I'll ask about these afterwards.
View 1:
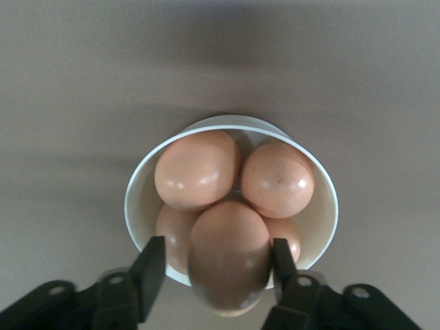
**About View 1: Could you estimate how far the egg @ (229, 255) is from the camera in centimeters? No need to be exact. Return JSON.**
{"value_cm": 14}

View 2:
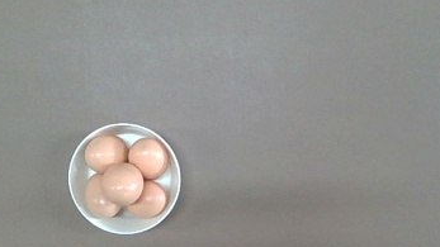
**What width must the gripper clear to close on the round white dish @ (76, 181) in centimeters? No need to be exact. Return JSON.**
{"value_cm": 12}

